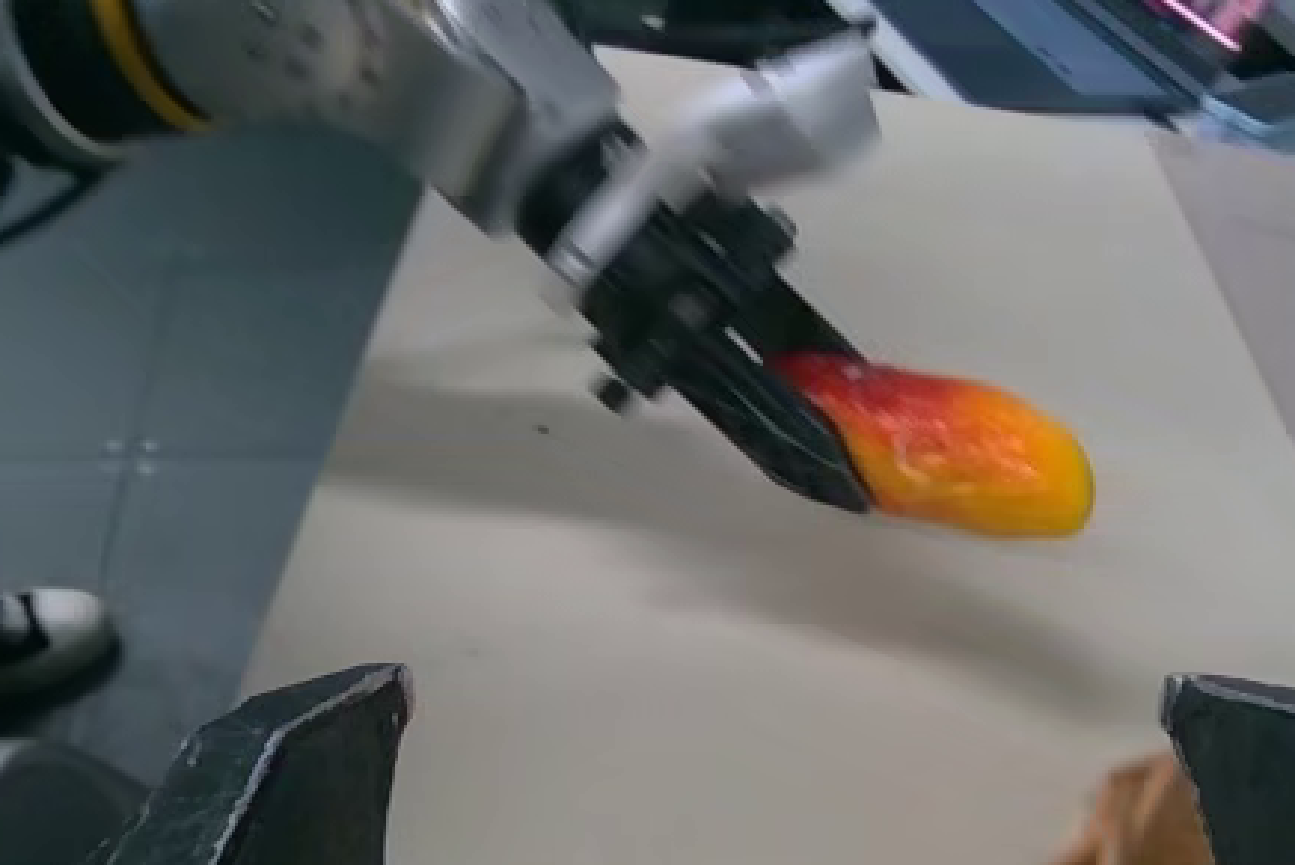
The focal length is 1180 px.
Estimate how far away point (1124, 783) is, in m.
0.241
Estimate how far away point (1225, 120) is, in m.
1.088
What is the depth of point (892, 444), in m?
0.347
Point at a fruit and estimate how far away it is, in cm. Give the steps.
Location: (948, 450)
Edge pixels: (914, 519), (944, 379)
Size in pixels = √((944 - 914)² + (519 - 379)²) = 143 px
Real size ≈ 4.3 cm
Depth = focal length × real size / size in pixels = 1180 × 4.3 / 143 = 35.5 cm
